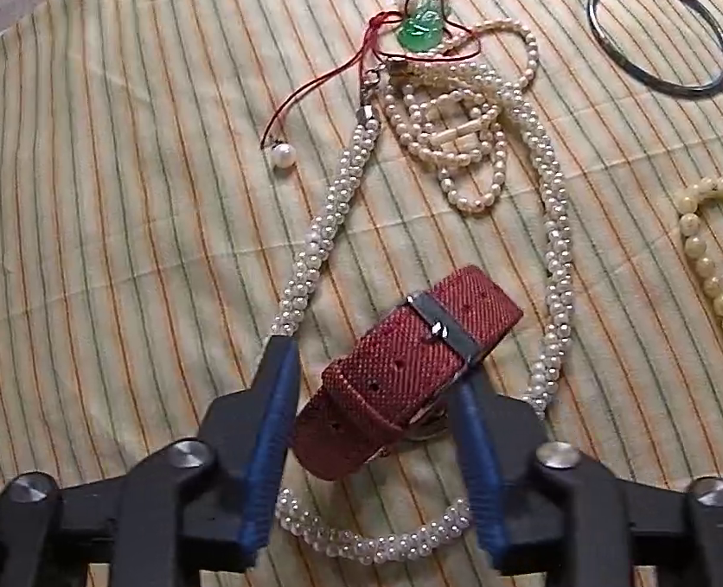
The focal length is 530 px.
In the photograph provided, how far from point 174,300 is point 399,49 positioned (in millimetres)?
126

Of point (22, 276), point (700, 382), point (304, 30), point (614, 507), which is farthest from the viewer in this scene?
point (304, 30)

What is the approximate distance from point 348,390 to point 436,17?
6.31 inches

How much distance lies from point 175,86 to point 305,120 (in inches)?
2.31

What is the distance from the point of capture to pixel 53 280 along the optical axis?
0.171 m

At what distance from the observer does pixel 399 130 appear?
0.591ft

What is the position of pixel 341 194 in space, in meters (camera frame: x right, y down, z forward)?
(-0.007, -0.032, 0.170)

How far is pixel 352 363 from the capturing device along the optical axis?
107 millimetres

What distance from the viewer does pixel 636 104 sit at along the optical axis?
6.95 inches

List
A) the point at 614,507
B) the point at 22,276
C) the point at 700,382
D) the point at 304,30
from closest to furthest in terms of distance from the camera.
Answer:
the point at 614,507
the point at 700,382
the point at 22,276
the point at 304,30

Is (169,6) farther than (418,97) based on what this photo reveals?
Yes

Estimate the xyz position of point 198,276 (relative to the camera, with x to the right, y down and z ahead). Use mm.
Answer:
(-53, -5, 169)

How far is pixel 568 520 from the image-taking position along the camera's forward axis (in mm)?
64

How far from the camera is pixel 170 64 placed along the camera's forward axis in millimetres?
195

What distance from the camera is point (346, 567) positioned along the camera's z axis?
14.5 centimetres

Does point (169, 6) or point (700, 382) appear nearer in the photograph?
point (700, 382)

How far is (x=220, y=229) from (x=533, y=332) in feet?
0.350

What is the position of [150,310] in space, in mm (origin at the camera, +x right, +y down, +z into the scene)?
(-70, 7, 167)

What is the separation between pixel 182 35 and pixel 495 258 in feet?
0.518

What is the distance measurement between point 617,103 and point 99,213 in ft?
0.655

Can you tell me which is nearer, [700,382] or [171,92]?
[700,382]

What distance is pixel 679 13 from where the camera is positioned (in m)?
0.188

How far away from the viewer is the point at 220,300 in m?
0.167
